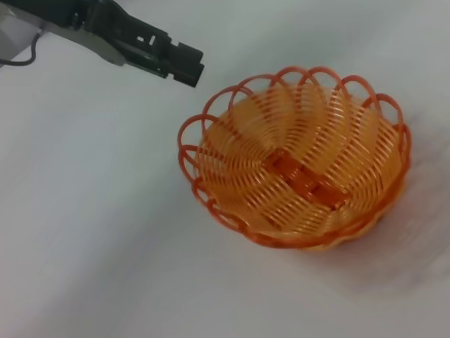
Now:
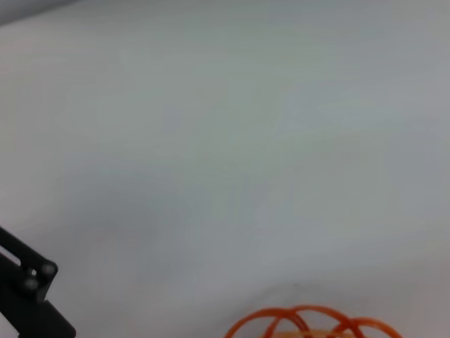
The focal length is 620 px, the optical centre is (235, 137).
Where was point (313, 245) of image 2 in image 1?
[259, 71]
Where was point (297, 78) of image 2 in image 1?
out of view
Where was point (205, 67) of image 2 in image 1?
[173, 11]
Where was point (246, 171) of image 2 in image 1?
[211, 54]
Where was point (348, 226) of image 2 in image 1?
[279, 53]
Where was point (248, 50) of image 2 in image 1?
out of view
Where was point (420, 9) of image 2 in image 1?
out of view
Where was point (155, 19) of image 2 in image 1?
out of view
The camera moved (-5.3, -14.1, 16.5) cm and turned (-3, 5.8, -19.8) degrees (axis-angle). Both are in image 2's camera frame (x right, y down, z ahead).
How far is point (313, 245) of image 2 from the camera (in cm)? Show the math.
In image 1: (259, 71)
Lens distortion: small
Corrected for the turn = (259, 71) rotated by (3, -5.8, 19.8) degrees = (224, 40)
Parallax in y = 40 - 245 = -205 px
Pixels from centre = 40 - 137 = -97 px
Depth = (focal length · move down - pixels from centre · move ahead) / parallax = (620 · (-14.1) - (-97) · 16.5) / (-205) = (-8742 - (-1600.5)) / (-205) = -7141.5 / (-205) = 34.8 cm
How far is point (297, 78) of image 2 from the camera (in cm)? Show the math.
In image 1: out of view, so can't triangulate
Depth by eye ≈ 46.5 cm
